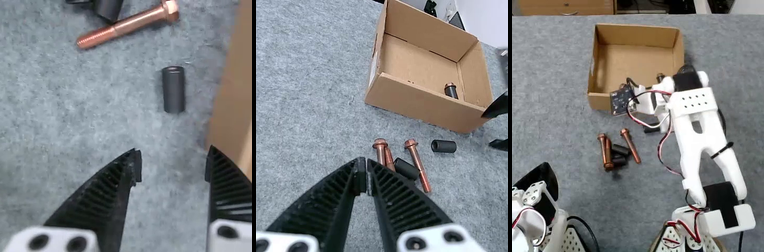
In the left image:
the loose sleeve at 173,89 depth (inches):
7.3
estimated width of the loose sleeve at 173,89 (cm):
1.8
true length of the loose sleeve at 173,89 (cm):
3.8
